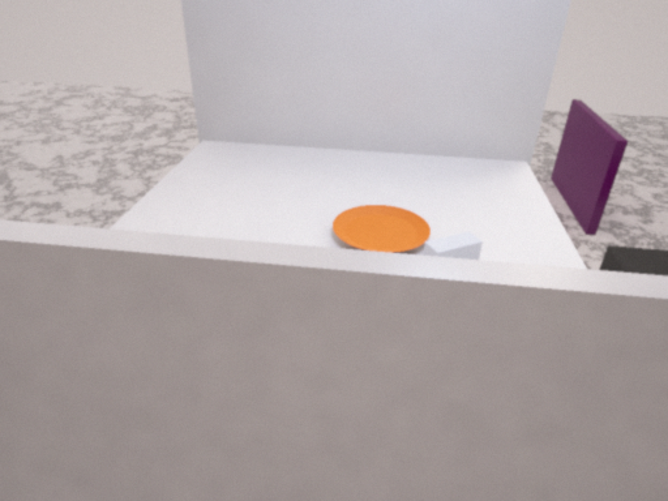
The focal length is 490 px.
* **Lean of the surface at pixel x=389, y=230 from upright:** 90 deg
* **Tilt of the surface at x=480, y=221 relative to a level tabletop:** 0 deg
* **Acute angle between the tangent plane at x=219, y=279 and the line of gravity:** 0 deg
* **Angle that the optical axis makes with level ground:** 32 deg
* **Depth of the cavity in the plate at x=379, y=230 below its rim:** 1.0 cm
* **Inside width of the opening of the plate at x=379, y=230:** 17.6 cm
